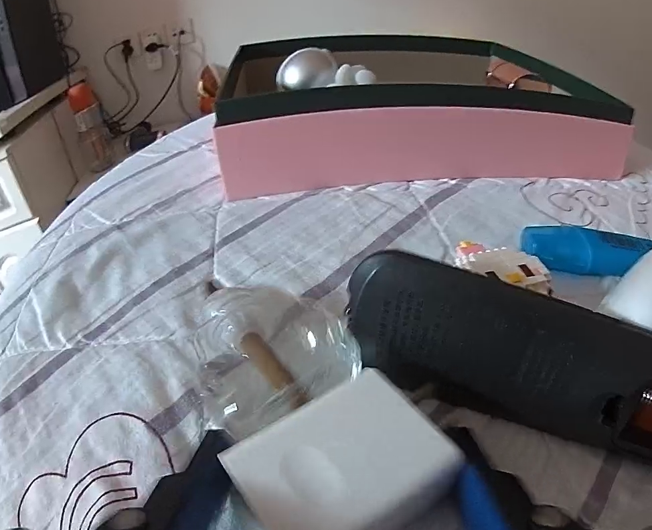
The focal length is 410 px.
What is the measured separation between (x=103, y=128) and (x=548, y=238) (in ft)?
3.792

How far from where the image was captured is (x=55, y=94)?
89.3 centimetres

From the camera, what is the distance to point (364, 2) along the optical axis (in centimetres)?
110.8

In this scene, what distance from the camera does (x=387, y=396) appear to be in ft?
0.346

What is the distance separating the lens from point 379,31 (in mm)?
1172

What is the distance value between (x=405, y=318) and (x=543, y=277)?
6.2cm

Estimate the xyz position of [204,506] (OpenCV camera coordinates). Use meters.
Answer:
(-0.030, 0.057, 0.083)

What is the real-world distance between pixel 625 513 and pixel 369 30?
4.480 ft

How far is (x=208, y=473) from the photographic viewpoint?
8.8cm

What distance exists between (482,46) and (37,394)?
1.642 ft

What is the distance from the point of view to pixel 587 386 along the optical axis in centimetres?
9.3

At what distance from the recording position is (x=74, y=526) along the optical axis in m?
0.090

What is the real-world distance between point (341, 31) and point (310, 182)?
1.164 meters

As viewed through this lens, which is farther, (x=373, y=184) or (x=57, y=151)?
(x=57, y=151)

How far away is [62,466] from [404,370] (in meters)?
0.120

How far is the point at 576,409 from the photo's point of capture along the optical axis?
96mm

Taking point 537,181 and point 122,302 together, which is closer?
point 122,302

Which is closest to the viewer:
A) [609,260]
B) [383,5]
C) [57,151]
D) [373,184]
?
[609,260]

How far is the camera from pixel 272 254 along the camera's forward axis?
188 mm

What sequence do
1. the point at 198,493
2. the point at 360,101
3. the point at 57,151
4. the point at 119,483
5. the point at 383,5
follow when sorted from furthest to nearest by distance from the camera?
the point at 383,5 → the point at 57,151 → the point at 360,101 → the point at 119,483 → the point at 198,493

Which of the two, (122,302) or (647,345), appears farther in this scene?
(122,302)

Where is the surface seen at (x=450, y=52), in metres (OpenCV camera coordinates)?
(0.134, -0.243, 0.405)

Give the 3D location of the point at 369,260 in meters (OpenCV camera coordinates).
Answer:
(0.012, -0.001, 0.118)
